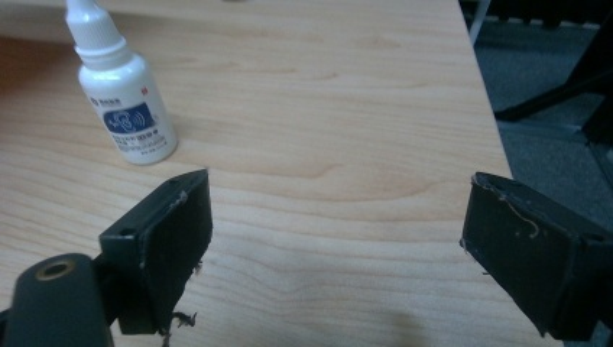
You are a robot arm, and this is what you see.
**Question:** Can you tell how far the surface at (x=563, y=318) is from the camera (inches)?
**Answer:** 2.5

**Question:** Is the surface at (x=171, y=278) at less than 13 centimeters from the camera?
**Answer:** yes

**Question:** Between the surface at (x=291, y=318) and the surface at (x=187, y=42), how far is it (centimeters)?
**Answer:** 25.8

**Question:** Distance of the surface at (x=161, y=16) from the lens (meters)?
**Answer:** 0.323

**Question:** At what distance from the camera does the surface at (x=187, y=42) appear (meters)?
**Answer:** 0.281

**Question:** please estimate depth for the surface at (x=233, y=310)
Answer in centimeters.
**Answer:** 11.7

